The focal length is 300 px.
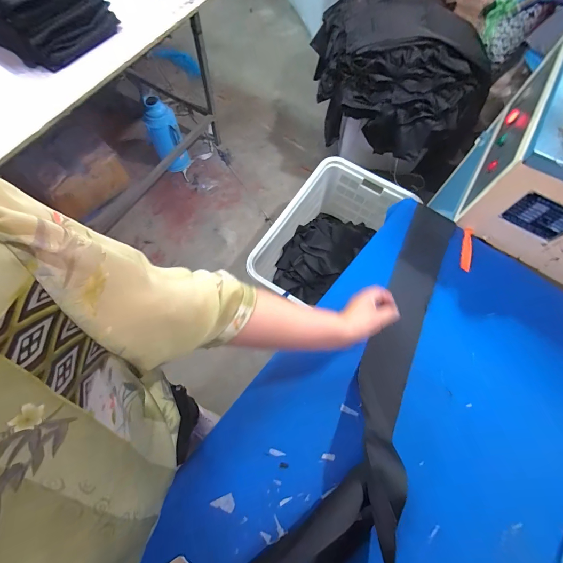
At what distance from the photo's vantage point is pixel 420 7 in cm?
128.5

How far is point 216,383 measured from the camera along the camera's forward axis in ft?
4.284

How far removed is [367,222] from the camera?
1.496m

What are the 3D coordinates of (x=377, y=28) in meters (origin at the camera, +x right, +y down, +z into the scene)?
(0.370, -0.984, 1.226)

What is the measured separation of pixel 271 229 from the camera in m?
1.181

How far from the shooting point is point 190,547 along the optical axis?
45.7 centimetres

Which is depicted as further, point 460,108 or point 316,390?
point 460,108

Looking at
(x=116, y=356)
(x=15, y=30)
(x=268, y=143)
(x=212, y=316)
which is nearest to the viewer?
(x=116, y=356)

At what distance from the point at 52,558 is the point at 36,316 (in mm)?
176

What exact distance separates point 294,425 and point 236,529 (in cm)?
18.2

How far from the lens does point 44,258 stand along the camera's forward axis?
15.6 cm

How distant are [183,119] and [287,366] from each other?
191.3 cm

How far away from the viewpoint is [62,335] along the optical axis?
0.174 meters

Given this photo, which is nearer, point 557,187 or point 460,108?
point 557,187

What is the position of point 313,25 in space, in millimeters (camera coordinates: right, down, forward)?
(218, -1779, 2175)

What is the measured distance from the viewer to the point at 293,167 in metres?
1.707

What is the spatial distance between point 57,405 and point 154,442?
0.511 ft

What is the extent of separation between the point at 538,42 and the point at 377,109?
1.692 ft

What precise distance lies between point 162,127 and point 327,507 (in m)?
1.618

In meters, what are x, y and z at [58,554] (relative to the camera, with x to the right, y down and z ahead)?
(-0.153, 0.188, 0.197)

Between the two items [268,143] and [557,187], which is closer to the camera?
[557,187]

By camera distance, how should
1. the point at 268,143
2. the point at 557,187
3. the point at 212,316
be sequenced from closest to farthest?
the point at 212,316, the point at 557,187, the point at 268,143

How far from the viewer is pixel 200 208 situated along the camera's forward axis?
1.630 metres
